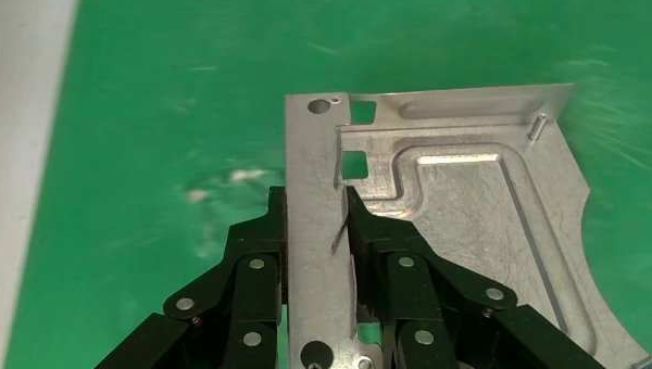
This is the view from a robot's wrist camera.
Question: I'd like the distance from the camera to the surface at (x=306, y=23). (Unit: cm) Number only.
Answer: 24.6

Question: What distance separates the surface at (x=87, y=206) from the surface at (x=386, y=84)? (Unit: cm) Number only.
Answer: 15.6

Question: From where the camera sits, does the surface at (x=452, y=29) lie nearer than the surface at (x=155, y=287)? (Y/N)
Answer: N

